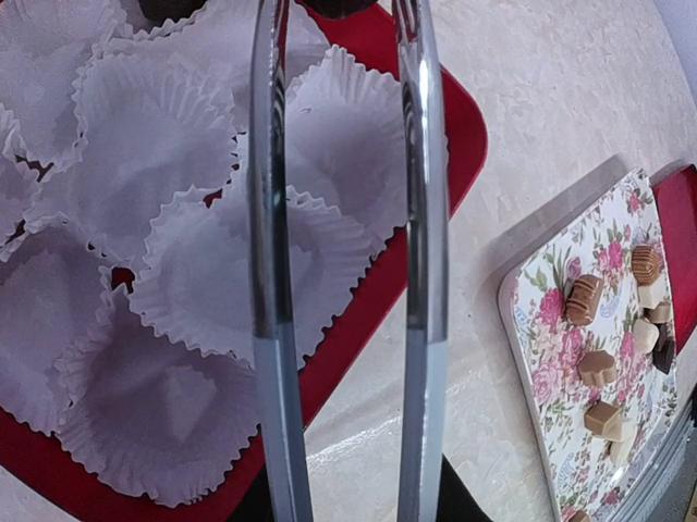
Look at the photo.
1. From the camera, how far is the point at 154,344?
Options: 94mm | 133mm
133mm
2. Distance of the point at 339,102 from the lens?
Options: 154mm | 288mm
154mm
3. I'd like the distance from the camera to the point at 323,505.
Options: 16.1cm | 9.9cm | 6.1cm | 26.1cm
16.1cm
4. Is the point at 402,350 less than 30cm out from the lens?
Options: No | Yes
Yes
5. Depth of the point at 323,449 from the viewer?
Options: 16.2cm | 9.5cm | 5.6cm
16.2cm
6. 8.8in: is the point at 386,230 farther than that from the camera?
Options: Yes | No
No
